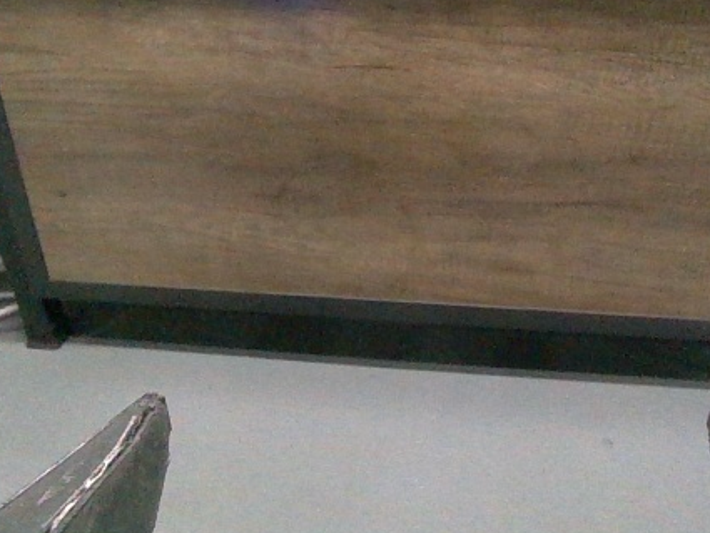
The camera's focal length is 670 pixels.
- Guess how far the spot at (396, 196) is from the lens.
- It's 0.755 meters away.
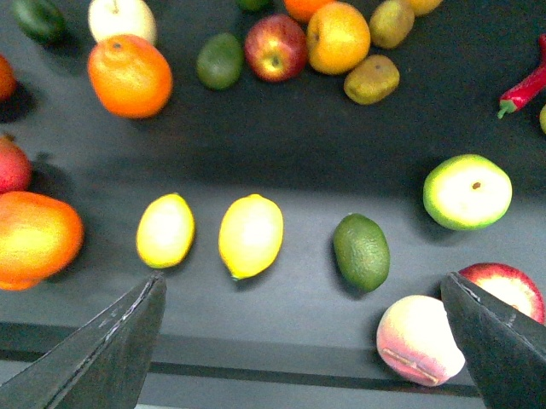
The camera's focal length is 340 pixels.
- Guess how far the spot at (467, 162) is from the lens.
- It's 0.339 meters away.
